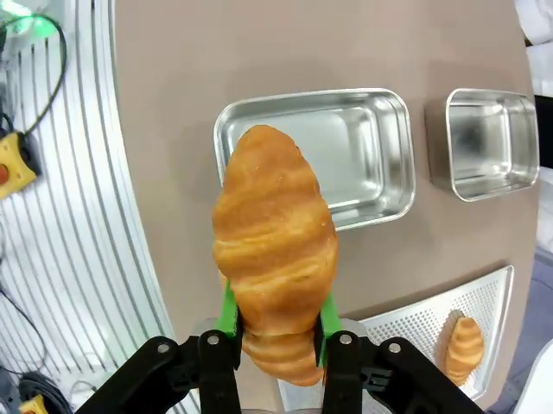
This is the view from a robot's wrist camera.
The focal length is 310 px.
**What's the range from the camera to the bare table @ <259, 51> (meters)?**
0.294 meters

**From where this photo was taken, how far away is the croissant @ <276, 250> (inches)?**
4.5 inches

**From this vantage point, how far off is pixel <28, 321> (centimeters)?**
44.0 centimeters

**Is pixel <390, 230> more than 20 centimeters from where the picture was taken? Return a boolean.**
true

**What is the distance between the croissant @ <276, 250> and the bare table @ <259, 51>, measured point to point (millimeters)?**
257 millimeters

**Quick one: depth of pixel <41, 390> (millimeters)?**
452 millimeters

